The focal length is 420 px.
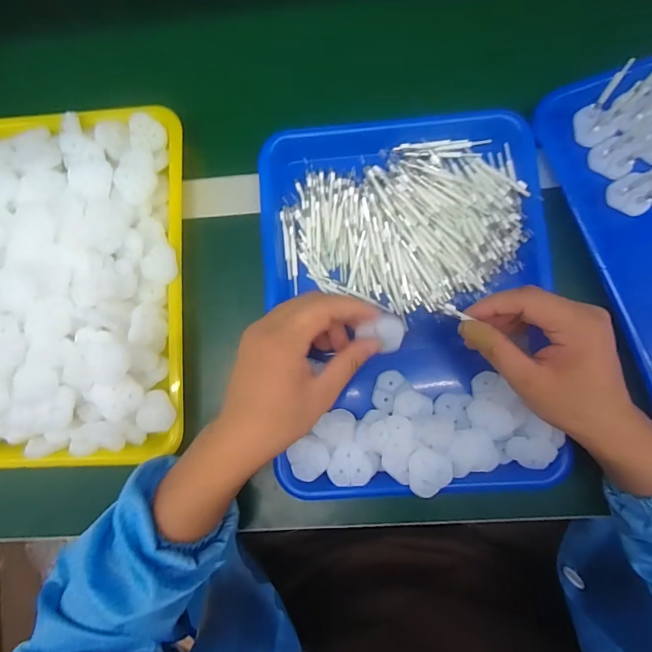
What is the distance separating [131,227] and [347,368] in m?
0.247

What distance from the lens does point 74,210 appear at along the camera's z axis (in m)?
0.374

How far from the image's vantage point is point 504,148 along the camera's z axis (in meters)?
0.397

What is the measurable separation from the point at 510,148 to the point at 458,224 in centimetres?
9.0

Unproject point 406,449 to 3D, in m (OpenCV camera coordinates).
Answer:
(0.065, 0.101, 0.346)

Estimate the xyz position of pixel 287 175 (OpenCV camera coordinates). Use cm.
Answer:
(-3.7, -14.6, 41.3)

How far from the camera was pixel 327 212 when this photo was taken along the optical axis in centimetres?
39.2

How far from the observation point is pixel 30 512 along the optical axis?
451mm

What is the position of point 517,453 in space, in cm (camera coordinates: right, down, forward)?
(16.2, 10.8, 35.9)

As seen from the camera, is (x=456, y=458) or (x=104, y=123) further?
(x=104, y=123)

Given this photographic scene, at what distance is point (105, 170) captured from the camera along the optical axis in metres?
0.390

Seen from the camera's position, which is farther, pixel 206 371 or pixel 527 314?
pixel 206 371

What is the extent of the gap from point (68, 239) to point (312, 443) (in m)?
0.276

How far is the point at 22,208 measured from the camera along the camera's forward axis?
1.218 ft

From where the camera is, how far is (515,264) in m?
0.381

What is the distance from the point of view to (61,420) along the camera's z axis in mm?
358

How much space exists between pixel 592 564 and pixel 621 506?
0.110 metres

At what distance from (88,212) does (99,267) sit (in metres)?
0.048

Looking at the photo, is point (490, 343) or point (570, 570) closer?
point (490, 343)

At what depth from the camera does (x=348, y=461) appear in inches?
14.10

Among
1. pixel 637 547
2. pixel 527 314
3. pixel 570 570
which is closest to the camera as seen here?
pixel 527 314

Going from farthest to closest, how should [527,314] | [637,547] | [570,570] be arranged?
[570,570] > [637,547] > [527,314]

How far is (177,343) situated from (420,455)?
23.2 centimetres
